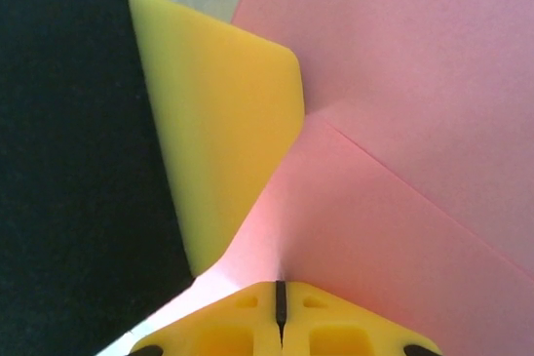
the paper at pixel (437, 70) vert. offset from the tool axis, wrist cam	up by 6 cm
